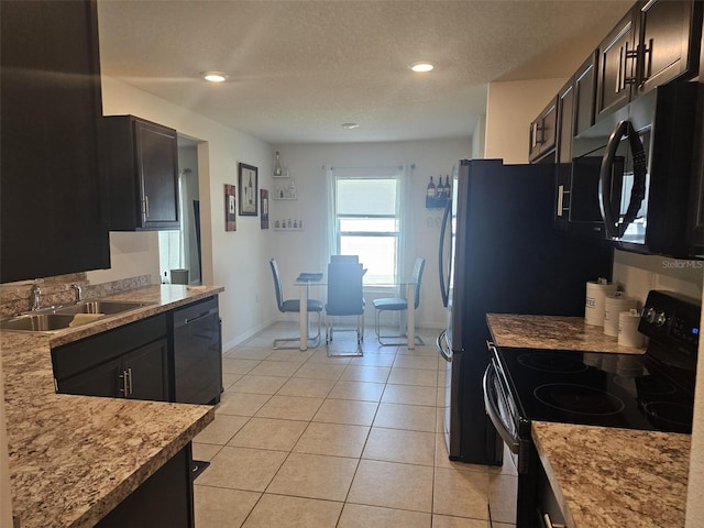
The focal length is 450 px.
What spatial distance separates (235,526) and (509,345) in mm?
1512

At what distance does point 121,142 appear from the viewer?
2871 mm

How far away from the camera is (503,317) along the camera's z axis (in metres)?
2.44

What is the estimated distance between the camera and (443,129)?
5.04 metres

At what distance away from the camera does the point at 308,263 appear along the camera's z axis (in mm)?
6254

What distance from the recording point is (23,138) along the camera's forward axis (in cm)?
64

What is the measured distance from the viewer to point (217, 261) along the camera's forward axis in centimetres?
462

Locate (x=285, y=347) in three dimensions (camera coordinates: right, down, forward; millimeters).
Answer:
(-741, 925, 5047)

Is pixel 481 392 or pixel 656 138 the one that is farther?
pixel 481 392

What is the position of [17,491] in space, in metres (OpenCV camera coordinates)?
(-0.63, 0.42, 0.85)

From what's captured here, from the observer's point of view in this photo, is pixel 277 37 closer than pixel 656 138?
No

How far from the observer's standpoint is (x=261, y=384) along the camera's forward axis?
3.94m

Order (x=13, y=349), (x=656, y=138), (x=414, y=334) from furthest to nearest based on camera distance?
(x=414, y=334) > (x=13, y=349) > (x=656, y=138)

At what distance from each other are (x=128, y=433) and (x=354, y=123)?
13.5ft

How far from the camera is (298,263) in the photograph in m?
6.27

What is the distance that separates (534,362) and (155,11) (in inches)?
90.2

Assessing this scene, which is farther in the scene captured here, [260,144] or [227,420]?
[260,144]

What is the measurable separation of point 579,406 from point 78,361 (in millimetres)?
2054

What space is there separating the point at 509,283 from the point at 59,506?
224cm

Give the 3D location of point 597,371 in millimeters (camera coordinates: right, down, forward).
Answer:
(851, 371, 1568)

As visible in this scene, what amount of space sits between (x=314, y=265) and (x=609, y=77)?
4.90 meters

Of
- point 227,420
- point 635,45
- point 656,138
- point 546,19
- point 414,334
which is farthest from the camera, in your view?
point 414,334

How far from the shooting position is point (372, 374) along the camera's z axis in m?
4.21
